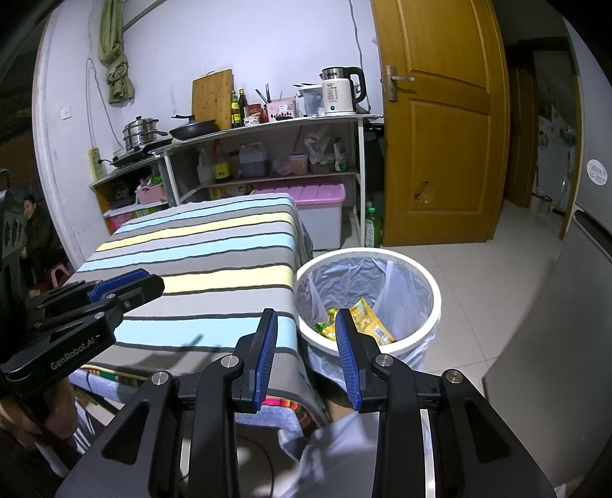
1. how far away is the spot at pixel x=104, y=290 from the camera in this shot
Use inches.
5.2 in
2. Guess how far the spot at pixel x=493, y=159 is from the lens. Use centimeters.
94.9 cm
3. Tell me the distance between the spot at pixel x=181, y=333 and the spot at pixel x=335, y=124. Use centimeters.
136.3 cm
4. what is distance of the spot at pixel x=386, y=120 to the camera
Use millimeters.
922 mm
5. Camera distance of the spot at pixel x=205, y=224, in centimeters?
52.9 cm
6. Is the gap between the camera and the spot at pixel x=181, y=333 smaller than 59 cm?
yes
